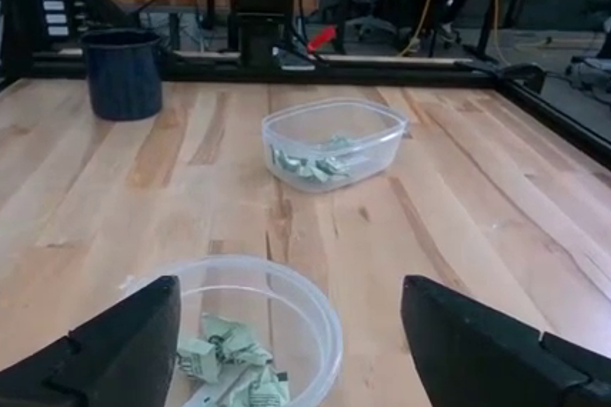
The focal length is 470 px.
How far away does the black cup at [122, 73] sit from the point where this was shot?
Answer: Around 52.7 centimeters
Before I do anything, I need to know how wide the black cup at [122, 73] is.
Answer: Around 8.3 centimeters
